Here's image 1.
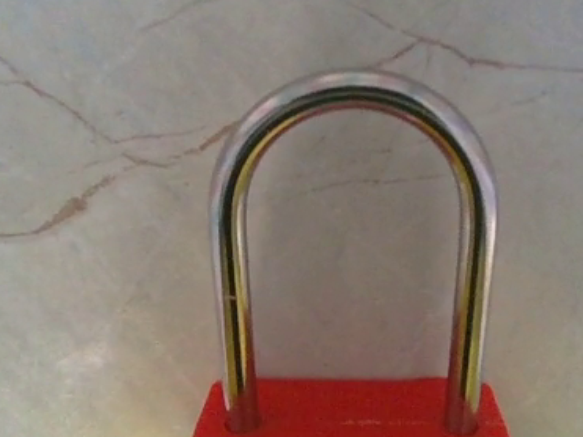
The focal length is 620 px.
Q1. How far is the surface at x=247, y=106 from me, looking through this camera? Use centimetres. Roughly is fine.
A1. 7

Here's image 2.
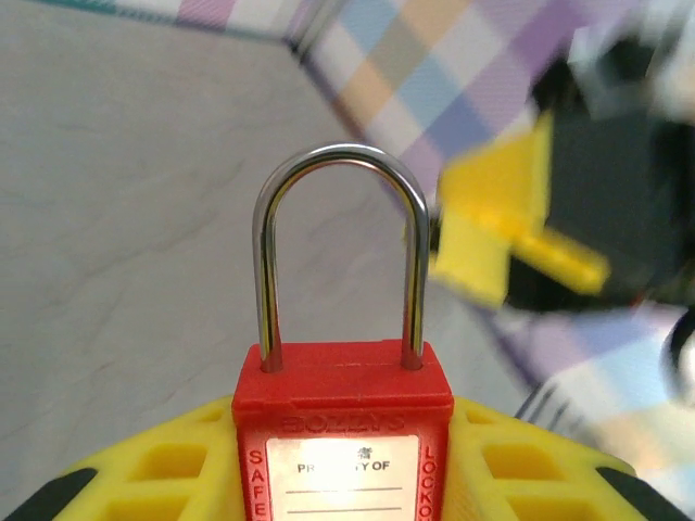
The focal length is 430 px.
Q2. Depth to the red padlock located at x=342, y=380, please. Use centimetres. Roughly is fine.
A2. 8

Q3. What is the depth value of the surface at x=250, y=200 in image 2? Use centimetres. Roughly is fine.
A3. 51

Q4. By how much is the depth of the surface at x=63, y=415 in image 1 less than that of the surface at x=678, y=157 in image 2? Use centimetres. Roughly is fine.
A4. 5

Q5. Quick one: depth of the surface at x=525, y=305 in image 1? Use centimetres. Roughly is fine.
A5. 8

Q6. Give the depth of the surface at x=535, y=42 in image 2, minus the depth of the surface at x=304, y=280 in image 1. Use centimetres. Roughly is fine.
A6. 50

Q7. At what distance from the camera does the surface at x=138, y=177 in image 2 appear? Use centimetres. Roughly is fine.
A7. 43

